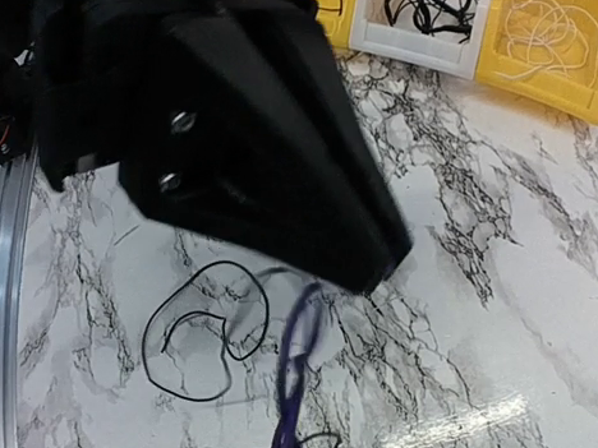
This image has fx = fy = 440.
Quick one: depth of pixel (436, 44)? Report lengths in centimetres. The depth is 35.6 cm.
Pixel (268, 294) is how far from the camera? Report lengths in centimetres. Roughly 31.5 cm.
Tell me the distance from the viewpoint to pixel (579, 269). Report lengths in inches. About 11.2 in.
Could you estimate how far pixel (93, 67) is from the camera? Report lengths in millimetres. 98 mm from the camera.
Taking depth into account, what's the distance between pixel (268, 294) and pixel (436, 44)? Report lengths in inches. Around 10.1 in.
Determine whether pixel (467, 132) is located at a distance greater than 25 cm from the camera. Yes
